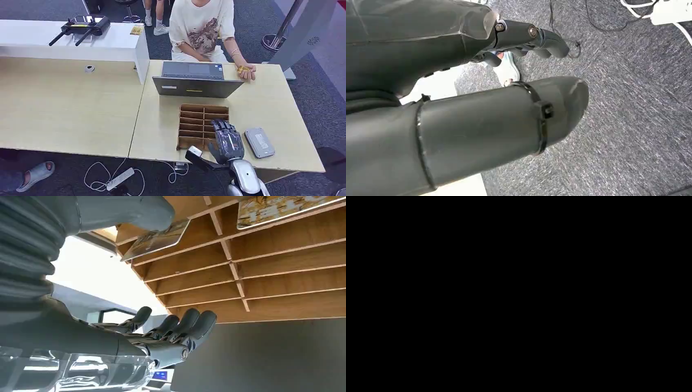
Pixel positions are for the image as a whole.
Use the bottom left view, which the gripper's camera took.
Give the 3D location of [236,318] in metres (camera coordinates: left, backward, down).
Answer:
(-0.075, -0.209, 0.027)

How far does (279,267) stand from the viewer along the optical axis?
0.154m

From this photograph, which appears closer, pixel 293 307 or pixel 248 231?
pixel 248 231

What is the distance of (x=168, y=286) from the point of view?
0.699 feet

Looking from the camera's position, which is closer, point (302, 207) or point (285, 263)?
point (302, 207)

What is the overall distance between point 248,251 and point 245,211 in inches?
2.08

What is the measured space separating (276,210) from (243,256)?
0.202 feet

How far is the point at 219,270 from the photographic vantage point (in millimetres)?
184

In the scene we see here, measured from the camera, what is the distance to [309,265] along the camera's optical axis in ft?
0.470

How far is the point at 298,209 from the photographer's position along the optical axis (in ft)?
0.276

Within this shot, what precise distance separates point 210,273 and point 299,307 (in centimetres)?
9.9

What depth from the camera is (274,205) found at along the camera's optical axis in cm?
9.5

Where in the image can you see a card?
(156, 239)

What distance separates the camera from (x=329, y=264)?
0.137m

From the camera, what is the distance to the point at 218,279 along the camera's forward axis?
0.181 metres

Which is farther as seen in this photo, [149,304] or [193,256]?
[149,304]

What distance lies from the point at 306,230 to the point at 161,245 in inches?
4.36

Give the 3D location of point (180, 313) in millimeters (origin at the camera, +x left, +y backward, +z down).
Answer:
(-10, -245, 25)
